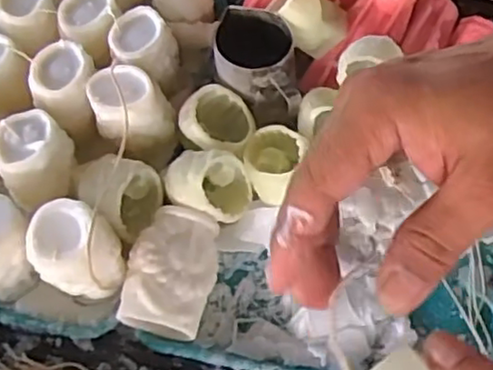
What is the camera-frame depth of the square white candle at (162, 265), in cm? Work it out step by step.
Edge pixels: (191, 210), (153, 334)
True size across the view ~ 11.9 cm
Size in the image = sqrt((191 - 153)**2 + (334 - 210)**2) = 130 px
Focal length ~ 650 px
Depth = focal length * true size / size in the image = 650 * 11.9 / 130 = 59.5 cm
